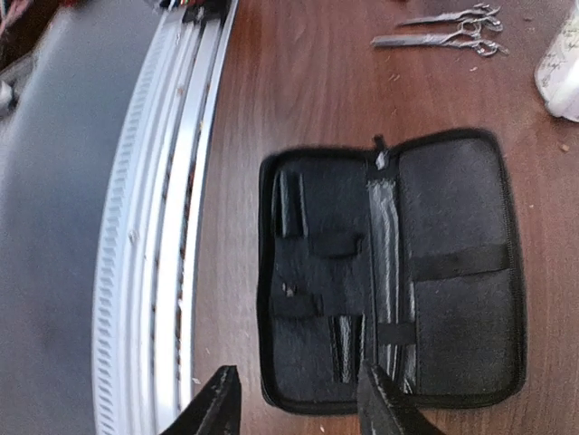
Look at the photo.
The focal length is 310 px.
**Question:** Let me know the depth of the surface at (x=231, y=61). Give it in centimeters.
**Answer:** 33.0

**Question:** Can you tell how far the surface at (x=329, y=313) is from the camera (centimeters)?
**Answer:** 22.9

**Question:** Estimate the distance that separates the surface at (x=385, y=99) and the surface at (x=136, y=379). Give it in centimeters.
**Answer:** 37.8

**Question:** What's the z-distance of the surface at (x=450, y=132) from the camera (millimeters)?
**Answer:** 232

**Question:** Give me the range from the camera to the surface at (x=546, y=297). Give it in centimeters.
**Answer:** 20.4

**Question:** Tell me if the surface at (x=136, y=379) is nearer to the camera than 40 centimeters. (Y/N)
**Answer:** Y

